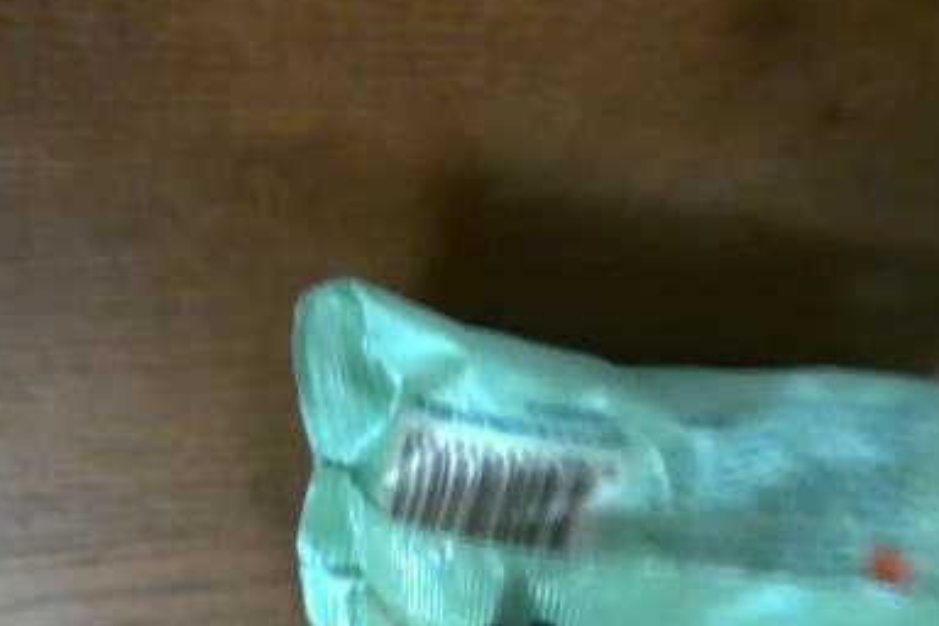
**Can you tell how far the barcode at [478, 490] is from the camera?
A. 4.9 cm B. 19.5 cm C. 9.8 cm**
C

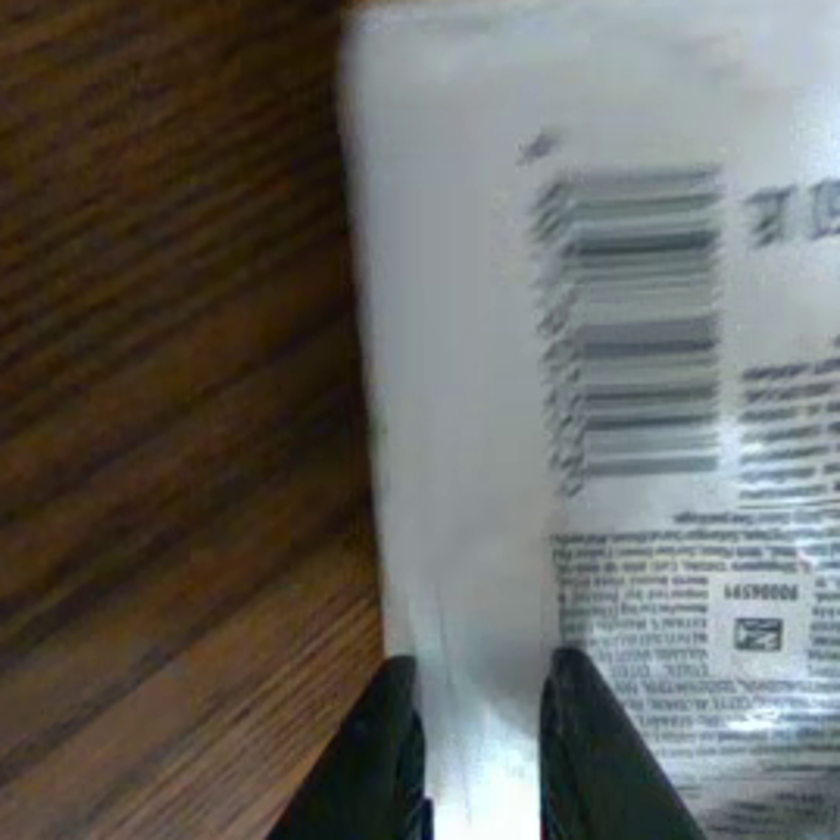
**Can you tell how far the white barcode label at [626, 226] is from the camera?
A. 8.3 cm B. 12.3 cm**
A

